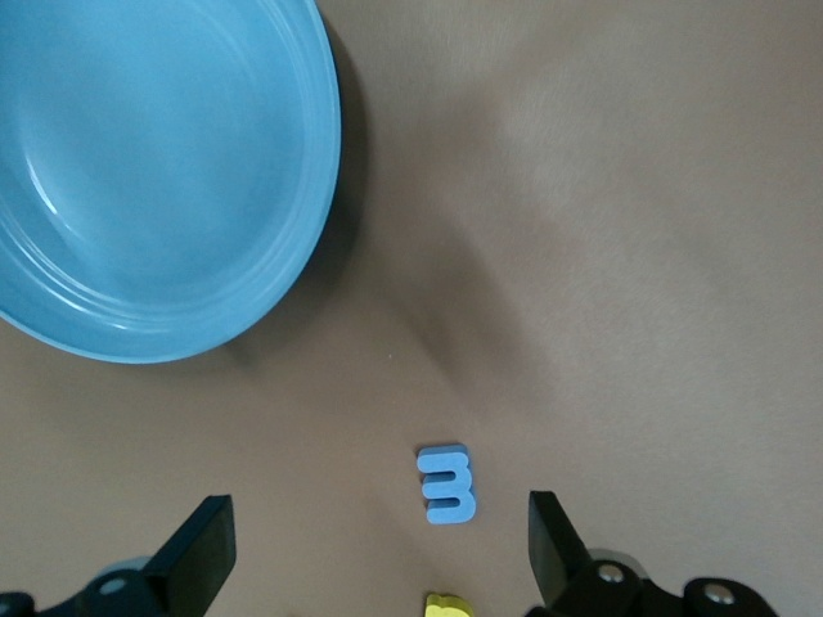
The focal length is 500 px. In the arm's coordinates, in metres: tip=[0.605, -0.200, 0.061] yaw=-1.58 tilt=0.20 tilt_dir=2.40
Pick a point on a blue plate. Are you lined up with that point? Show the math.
Blue plate: at (170, 129)
Spot straight below the gripper: (414, 411)
Offset right in the picture ≈ -0.104 m
Offset up in the picture ≈ 0.129 m
Picture right, in the arm's axes = (cos(yaw), sin(yaw)) = (cos(-1.58), sin(-1.58)) = (-0.009, -1.000)
Picture up, in the arm's axes = (-sin(yaw), cos(yaw)) = (1.000, -0.009)
Move = offset right × picture right + offset up × picture up = -0.104 × (-0.009, -1.000) + 0.129 × (1.000, -0.009) = (0.130, 0.103) m
New position = tip + move = (0.605, -0.200) + (0.130, 0.103) = (0.735, -0.097) m
Distance to move = √(0.130² + 0.103²) = 0.166 m
Lined up (within 0.02 m)? 0.166 ≥ 0.02, so no
